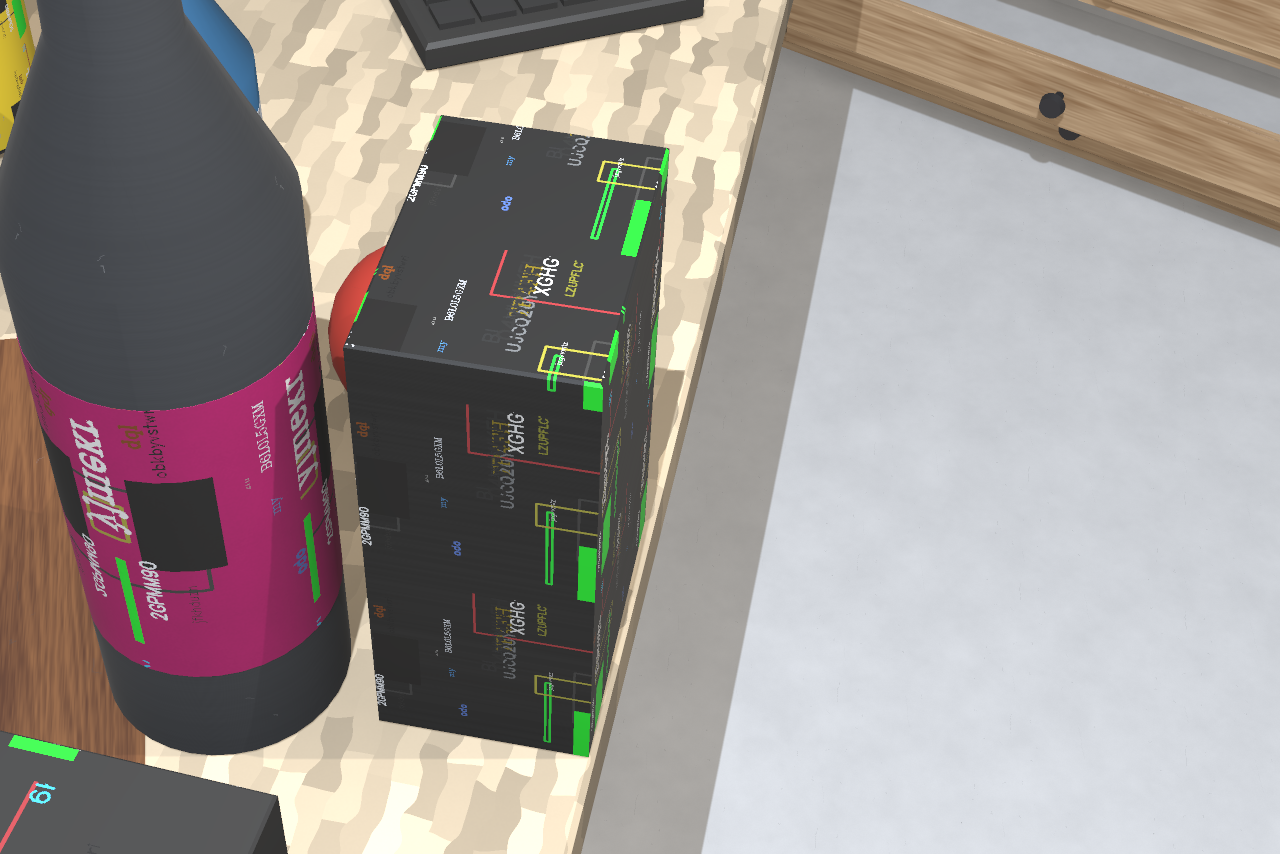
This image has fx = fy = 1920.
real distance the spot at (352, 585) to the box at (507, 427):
0.16m
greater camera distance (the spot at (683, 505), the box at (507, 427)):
The spot at (683, 505)
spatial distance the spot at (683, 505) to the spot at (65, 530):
1.21m
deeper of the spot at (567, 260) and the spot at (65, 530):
The spot at (65, 530)
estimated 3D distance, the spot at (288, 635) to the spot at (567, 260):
0.14m
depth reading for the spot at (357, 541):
0.64m
